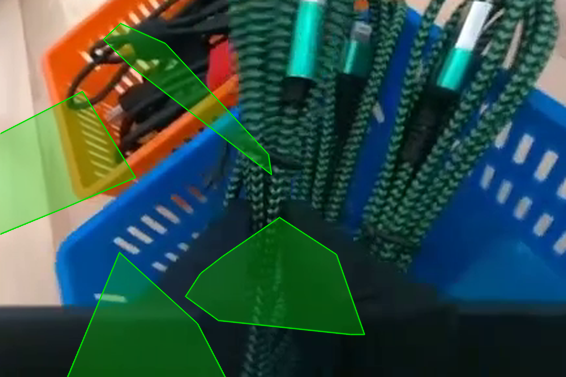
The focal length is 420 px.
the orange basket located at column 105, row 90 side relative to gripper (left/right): left
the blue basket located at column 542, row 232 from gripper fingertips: 9.2 centimetres
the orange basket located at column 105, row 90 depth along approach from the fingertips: 11.2 centimetres
